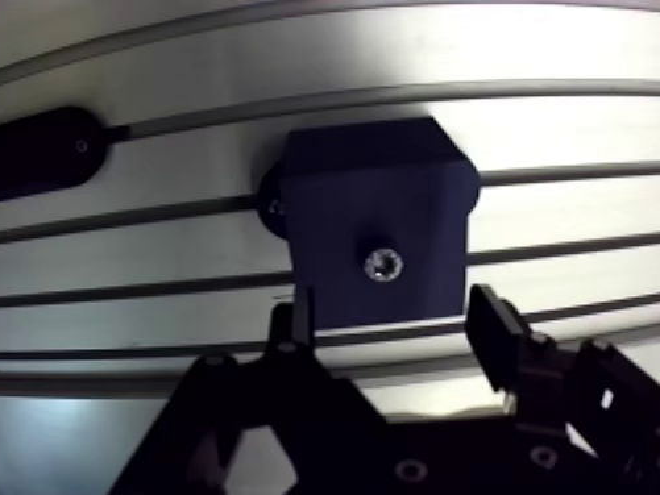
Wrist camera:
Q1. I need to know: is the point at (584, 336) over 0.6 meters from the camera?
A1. no

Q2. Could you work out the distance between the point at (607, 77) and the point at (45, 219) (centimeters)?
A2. The distance is about 34.1 centimeters.

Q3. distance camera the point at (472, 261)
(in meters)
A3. 0.298 meters from the camera.

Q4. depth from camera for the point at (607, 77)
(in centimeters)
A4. The point at (607, 77) sits about 23.9 centimeters away.

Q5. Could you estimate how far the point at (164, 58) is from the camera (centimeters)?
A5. Around 23.5 centimeters.

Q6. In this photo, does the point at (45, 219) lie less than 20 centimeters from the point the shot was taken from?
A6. no

